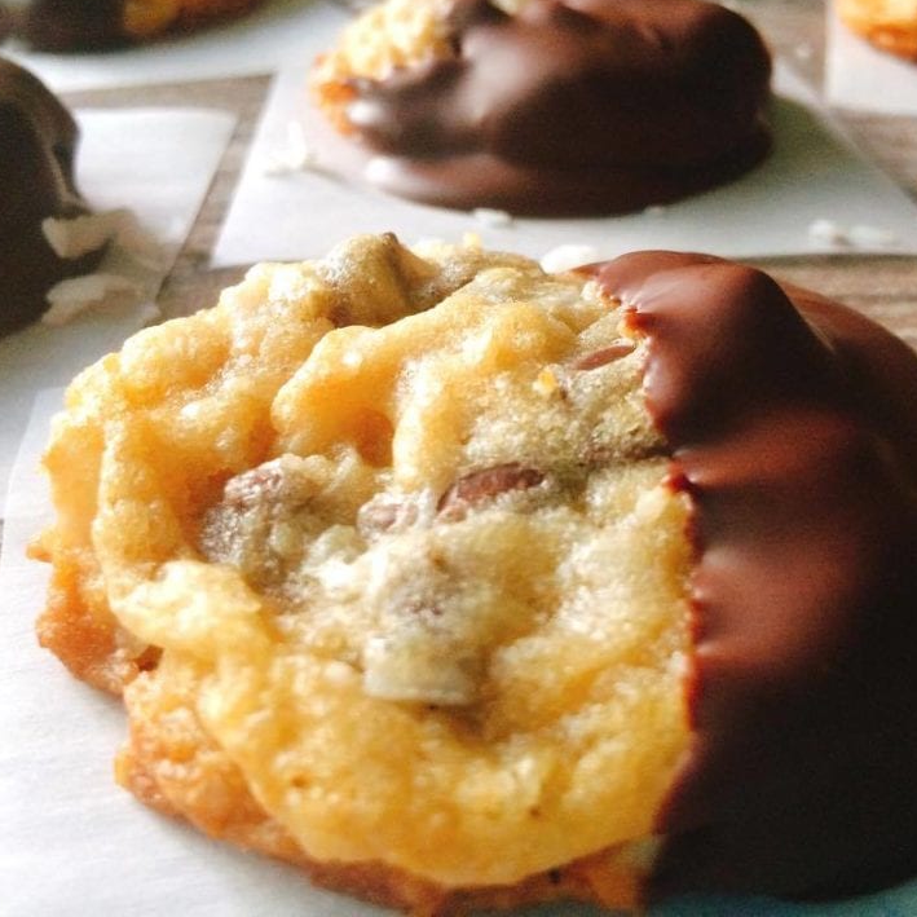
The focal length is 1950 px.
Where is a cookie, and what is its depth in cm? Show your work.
Pixel: (546, 89)
Edge pixels: (312, 89), (765, 89)
Apparent size = 765 - 312 = 453 px
Physical size ≈ 5.8 cm
Depth = focal length * physical size / apparent size = 1950 * 5.8 / 453 = 25.0 cm
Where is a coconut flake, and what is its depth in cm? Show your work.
Pixel: (86, 295)
Edge pixels: (42, 317), (131, 278)
Apparent size = sqrt((131 - 42)^2 + (317 - 278)^2) = 97 px
Physical size ≈ 1.1 cm
Depth = focal length * physical size / apparent size = 1950 * 1.1 / 97 = 22.1 cm
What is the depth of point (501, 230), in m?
0.241
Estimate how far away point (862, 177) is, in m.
0.255
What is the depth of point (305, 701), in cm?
15.7
